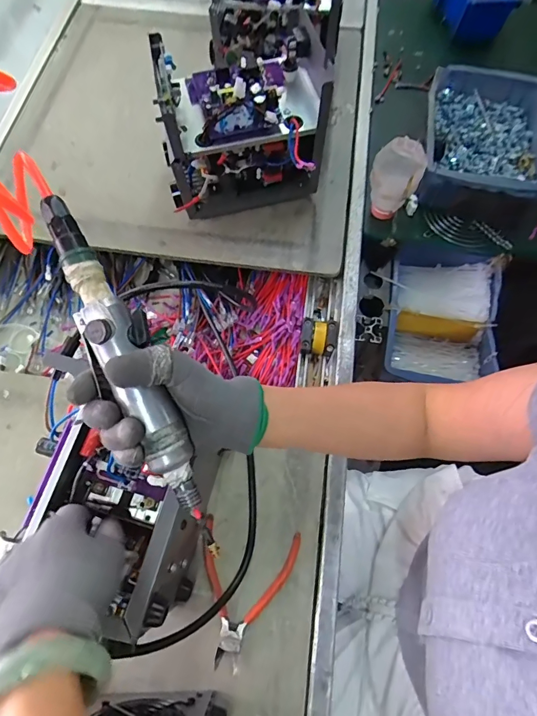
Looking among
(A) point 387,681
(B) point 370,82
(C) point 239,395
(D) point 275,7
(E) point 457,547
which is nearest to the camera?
(E) point 457,547

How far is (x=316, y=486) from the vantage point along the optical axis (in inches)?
19.48

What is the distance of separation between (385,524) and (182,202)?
0.539m

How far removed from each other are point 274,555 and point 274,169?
510mm

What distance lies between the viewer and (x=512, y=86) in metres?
0.616

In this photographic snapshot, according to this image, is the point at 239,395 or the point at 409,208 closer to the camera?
the point at 239,395

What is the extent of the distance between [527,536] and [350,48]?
2.880 feet

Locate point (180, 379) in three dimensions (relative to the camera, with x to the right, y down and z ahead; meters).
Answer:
(-0.069, 0.017, 0.316)

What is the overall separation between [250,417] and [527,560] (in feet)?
0.683

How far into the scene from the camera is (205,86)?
536 millimetres

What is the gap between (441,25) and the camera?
784mm

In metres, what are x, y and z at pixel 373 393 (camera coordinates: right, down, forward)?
(0.104, 0.035, 0.402)

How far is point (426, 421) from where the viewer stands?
1.265ft

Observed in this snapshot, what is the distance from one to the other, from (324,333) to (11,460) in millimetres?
442

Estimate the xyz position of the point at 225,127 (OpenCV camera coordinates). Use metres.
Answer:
(-0.055, -0.295, 0.519)

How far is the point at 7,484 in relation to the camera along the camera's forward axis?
50.1 centimetres

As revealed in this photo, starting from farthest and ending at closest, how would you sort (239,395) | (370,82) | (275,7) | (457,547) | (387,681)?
(370,82) > (275,7) > (387,681) > (239,395) > (457,547)

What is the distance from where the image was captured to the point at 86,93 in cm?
72.3

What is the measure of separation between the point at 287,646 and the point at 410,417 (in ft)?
0.905

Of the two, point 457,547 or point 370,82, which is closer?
point 457,547

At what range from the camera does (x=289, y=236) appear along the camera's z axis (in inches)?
24.41

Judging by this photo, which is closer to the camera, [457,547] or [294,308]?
[457,547]

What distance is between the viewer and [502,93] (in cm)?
63.0
